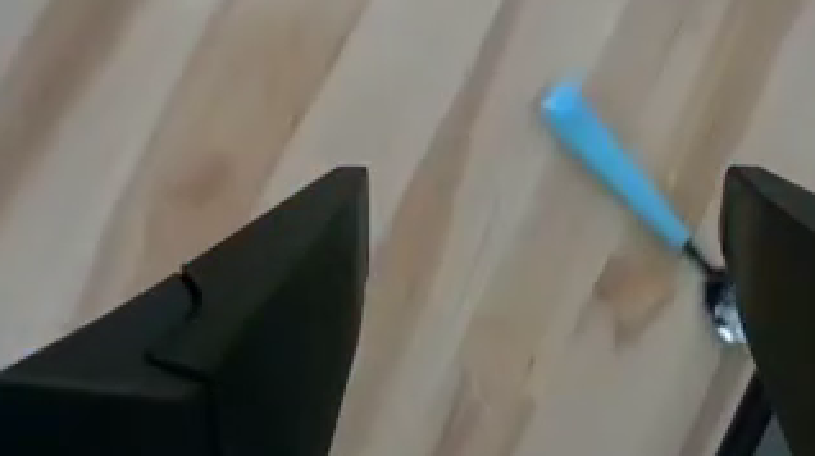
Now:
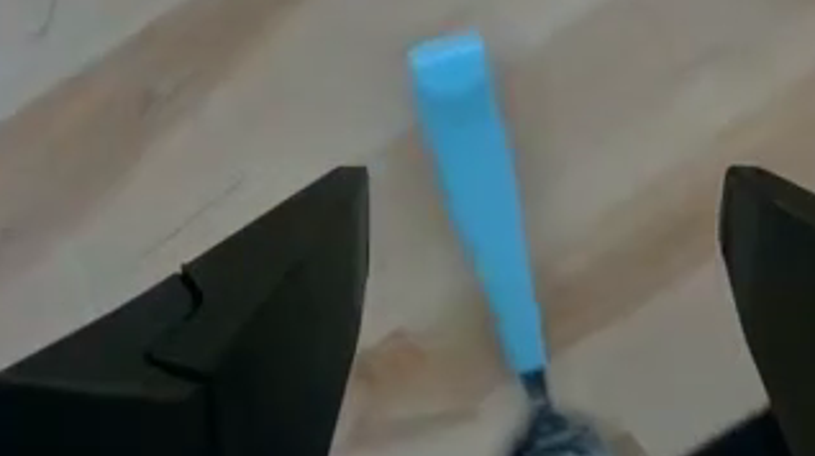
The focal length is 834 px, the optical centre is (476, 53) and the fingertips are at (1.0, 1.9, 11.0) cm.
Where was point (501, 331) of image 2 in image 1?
[660, 232]
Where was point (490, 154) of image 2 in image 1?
[602, 137]
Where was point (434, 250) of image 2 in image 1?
[605, 202]
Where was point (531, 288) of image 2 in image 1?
[662, 199]
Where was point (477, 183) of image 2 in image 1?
[604, 150]
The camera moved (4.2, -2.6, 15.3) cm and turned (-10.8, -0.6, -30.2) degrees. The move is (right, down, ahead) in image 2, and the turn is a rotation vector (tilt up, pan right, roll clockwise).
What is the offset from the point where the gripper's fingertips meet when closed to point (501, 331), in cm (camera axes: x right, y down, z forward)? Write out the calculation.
Same point in image 1: (660, 232)
Lens distortion: small
Without the rotation = (660, 232) rotated by (10.8, 0.6, 30.2) degrees = (591, 147)
Disparity in y = 147 - 331 = -184 px
Pixels from centre = 147 - 53 = 94 px
Depth = (focal length · move down - pixels from centre · move ahead) / disparity = (834 · (-2.6) - 94 · 15.3) / (-184) = (-2168.4 - 1438.2) / (-184) = -3606.6 / (-184) = 19.6 cm
Right of the camera = (x - centre x) · depth / focal length = (501 - 476) · 19.6 / 834 = 0.6 cm
Down from the camera = (y - centre y) · depth / focal length = (331 - 53) · 19.6 / 834 = 6.5 cm
From the fingertips = (right, down, depth) - fingertips = (0.6, 6.5, 19.6) - (1.0, 1.9, 11.0) = (-0.4, 4.6, 8.6) cm
Is that point where the fingertips would close? no
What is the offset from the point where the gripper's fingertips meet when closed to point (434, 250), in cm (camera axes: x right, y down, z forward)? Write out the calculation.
Same point in image 1: (605, 202)
Lens distortion: small
Without the rotation = (605, 202) rotated by (10.8, 0.6, 30.2) degrees = (560, 96)
Disparity in y = 96 - 250 = -154 px
Pixels from centre = 96 - 53 = 43 px
Depth = (focal length · move down - pixels from centre · move ahead) / disparity = (834 · (-2.6) - 43 · 15.3) / (-154) = (-2168.4 - 657.9) / (-154) = -2826.3 / (-154) = 18.4 cm
Right of the camera = (x - centre x) · depth / focal length = (434 - 476) · 18.4 / 834 = -0.9 cm
Down from the camera = (y - centre y) · depth / focal length = (250 - 53) · 18.4 / 834 = 4.3 cm
From the fingertips = (right, down, depth) - fingertips = (-0.9, 4.3, 18.4) - (1.0, 1.9, 11.0) = (-1.9, 2.4, 7.4) cm
Is that point where the fingertips would close? no
